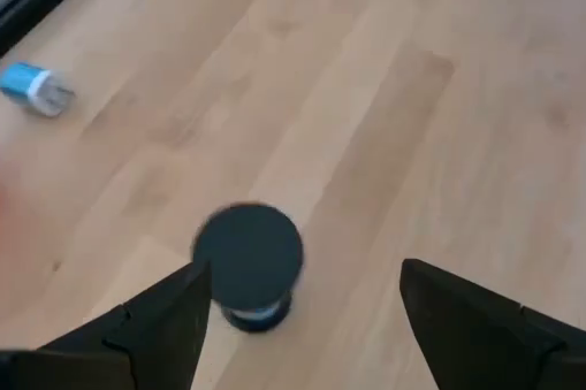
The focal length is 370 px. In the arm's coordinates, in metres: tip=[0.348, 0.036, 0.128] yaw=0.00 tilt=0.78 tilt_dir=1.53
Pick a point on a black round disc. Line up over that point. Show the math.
Black round disc: at (248, 243)
Where the gripper would land: (293, 297)
Offset right in the image ≈ -0.018 m
Offset up in the image ≈ 0.022 m
Image right, in the arm's axes = (cos(yaw), sin(yaw)) = (cos(0.00), sin(0.00)) = (1.000, 0.000)
Image up, in the arm's axes = (-sin(yaw), cos(yaw)) = (0.000, 1.000)
Move = offset right × image right + offset up × image up = -0.018 × (1.000, 0.000) + 0.022 × (0.000, 1.000) = (-0.018, 0.022) m
Goal = tip + move = (0.348, 0.036) + (-0.018, 0.022) = (0.330, 0.058) m
Length of the move = √((-0.018)² + 0.022²) = 0.028 m
Already lined up (within 0.02 m)? 0.028 ≥ 0.02, so no
